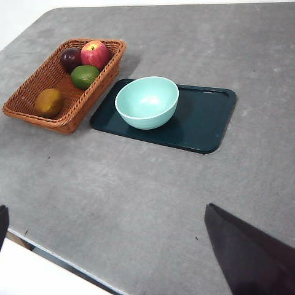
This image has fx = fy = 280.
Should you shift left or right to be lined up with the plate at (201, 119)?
right

